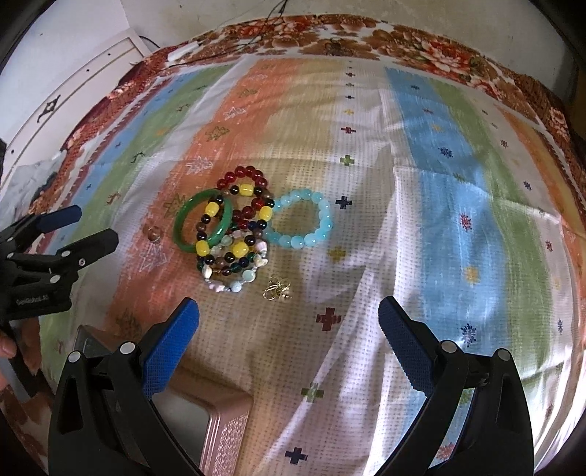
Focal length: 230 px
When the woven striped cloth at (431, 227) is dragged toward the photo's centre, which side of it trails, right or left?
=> right
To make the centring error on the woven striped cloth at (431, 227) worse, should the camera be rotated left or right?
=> left
